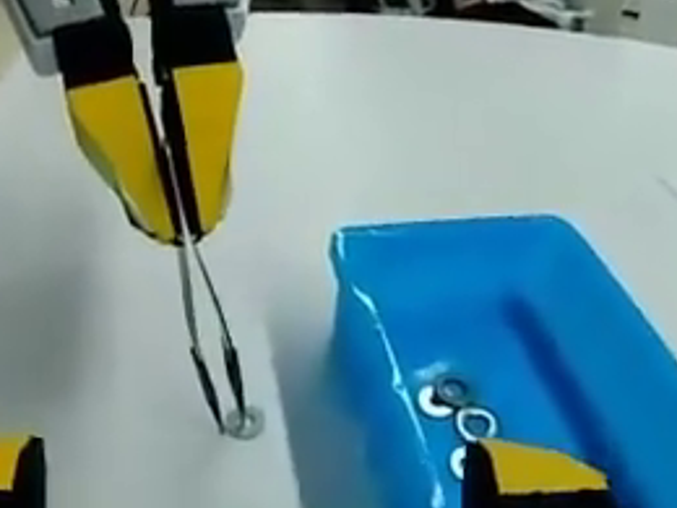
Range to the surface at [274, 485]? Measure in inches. 7.5 inches, roughly.
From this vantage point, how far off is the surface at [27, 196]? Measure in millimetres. I'd estimate 306 millimetres.
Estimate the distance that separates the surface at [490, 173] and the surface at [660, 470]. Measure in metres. My estimate is 0.259 metres.
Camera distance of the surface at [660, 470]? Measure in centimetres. 18.2 centimetres or so.
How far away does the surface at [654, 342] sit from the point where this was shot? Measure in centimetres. The depth is 19.5 centimetres.
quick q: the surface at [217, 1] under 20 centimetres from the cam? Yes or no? Yes.
